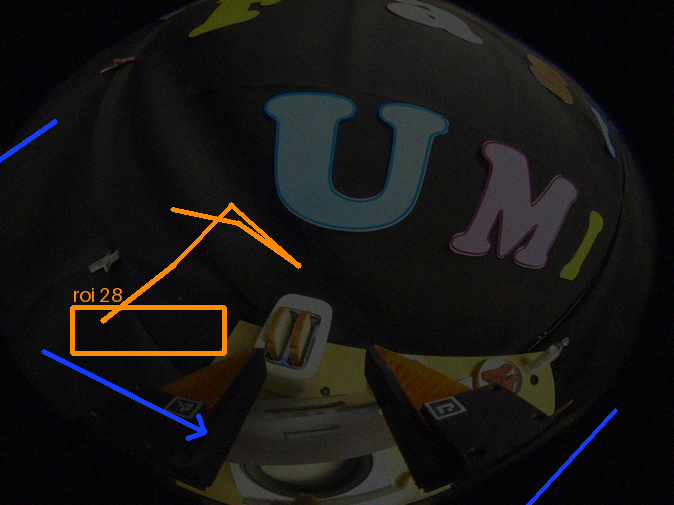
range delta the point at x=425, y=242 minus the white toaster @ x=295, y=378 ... 12.0 centimetres
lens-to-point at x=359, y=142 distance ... 36.4 centimetres
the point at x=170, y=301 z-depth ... 57.5 centimetres
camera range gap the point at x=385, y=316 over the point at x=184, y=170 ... 20.1 centimetres
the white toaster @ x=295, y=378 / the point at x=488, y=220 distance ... 53.7 centimetres
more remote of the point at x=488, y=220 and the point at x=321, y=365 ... the point at x=321, y=365
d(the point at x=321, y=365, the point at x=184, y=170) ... 64.3 centimetres
